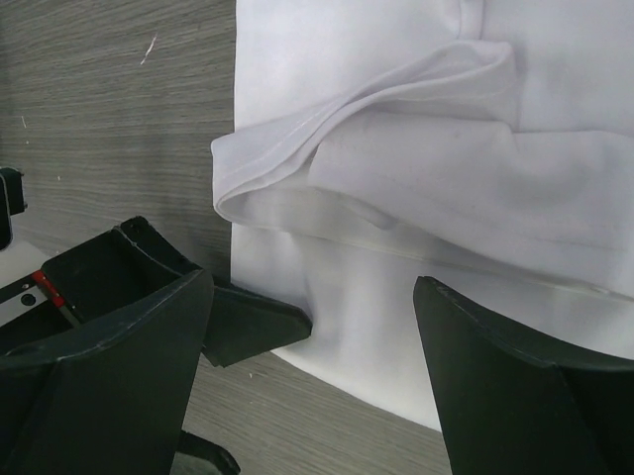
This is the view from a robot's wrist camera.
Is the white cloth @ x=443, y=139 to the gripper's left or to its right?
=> To bring the tool in line with the white cloth @ x=443, y=139, nudge it right.
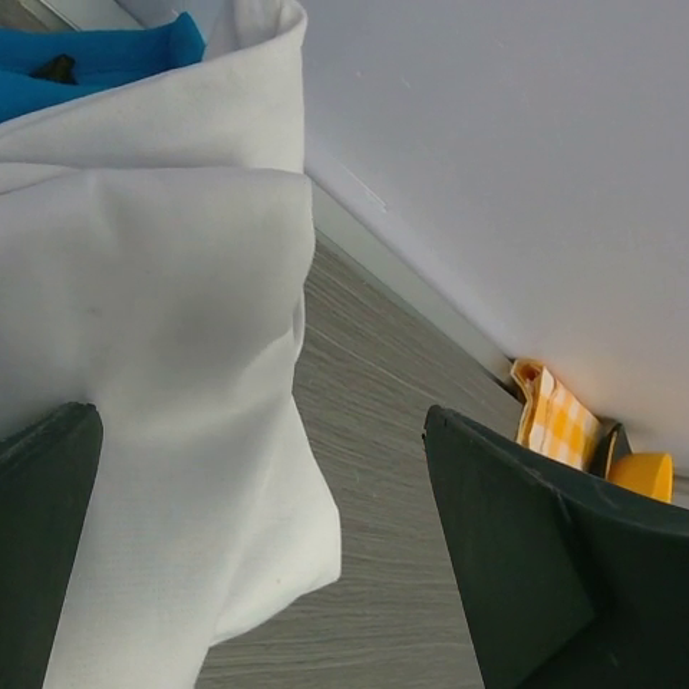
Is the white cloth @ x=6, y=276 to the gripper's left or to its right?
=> To bring the tool in line with the white cloth @ x=6, y=276, nudge it left.
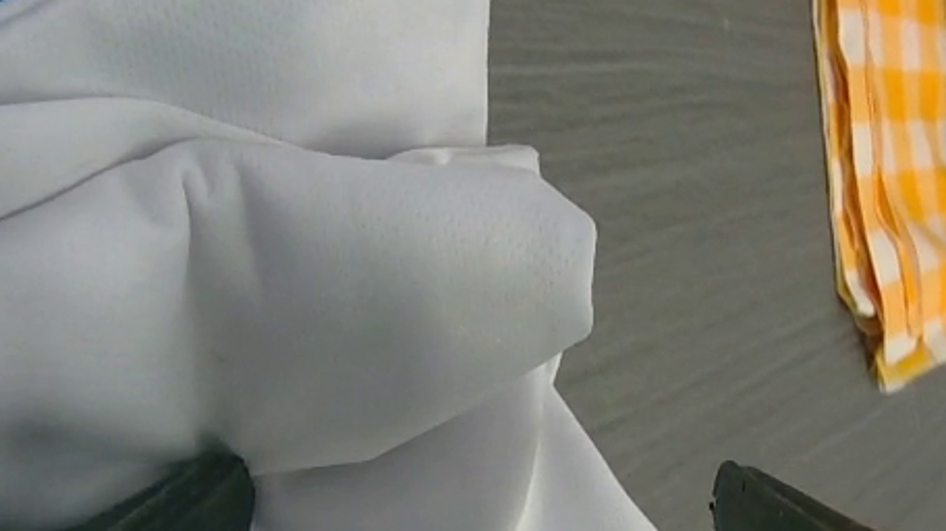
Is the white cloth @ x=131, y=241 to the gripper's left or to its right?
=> To bring the tool in line with the white cloth @ x=131, y=241, nudge it left.
